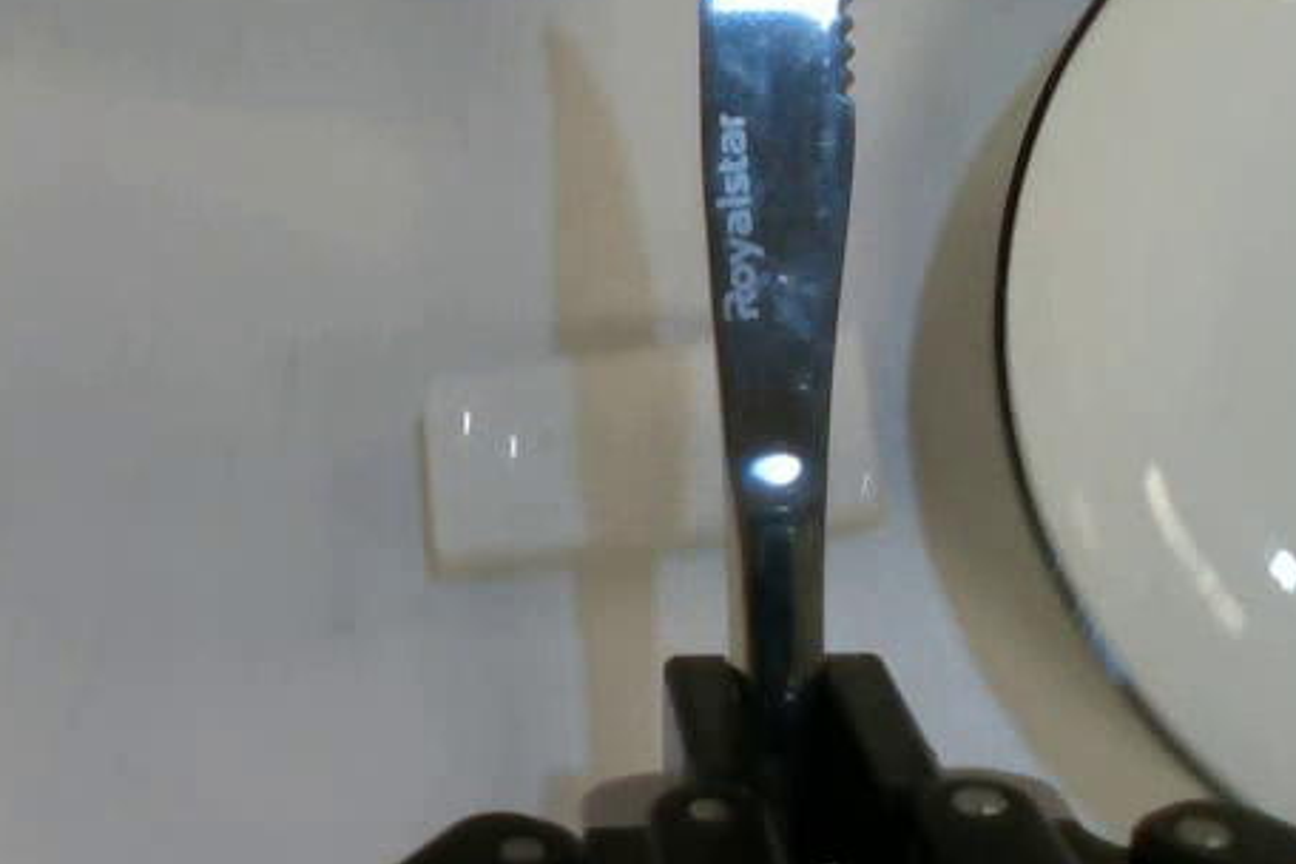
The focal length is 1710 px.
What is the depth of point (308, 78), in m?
0.319
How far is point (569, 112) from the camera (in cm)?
30.9
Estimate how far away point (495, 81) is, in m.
0.313
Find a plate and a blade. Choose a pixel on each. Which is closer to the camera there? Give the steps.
Plate: pixel (1192, 228), depth ≈ 27.9 cm
Blade: pixel (774, 1), depth ≈ 16.6 cm
Compare the depths: 16.6 < 27.9
Closer to the camera: blade
